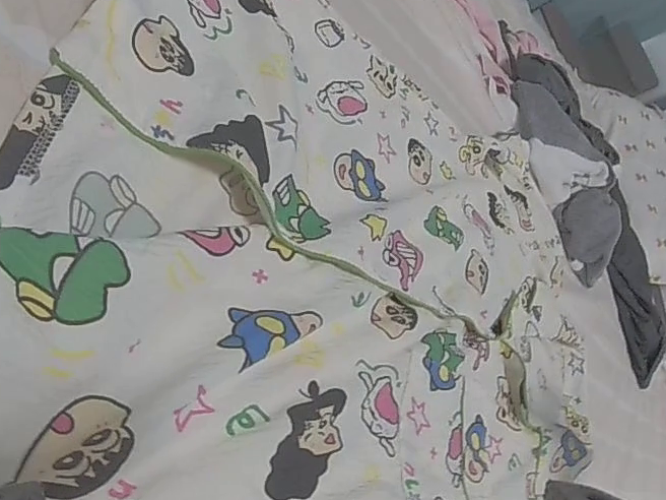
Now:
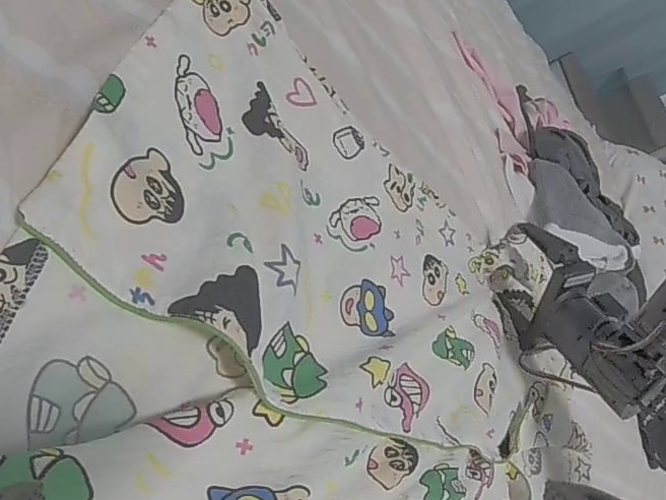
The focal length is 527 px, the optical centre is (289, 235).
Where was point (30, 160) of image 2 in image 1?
[63, 15]
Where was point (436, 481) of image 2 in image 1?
[436, 342]
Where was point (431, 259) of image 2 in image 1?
[416, 143]
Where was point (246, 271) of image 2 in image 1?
[253, 120]
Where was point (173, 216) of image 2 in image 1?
[185, 70]
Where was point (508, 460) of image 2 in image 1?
[501, 339]
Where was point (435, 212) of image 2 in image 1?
[418, 103]
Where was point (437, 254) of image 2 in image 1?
[421, 140]
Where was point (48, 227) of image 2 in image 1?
[79, 64]
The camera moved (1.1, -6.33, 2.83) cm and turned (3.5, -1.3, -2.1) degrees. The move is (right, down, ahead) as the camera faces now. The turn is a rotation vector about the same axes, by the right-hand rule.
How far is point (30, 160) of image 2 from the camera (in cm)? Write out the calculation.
In image 1: (63, 15)
Lens distortion: too large to triangulate
Estimated depth ≈ 21.1 cm
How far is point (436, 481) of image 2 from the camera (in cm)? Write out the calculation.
In image 1: (436, 342)
Lens distortion: too large to triangulate
Estimated depth ≈ 32.7 cm
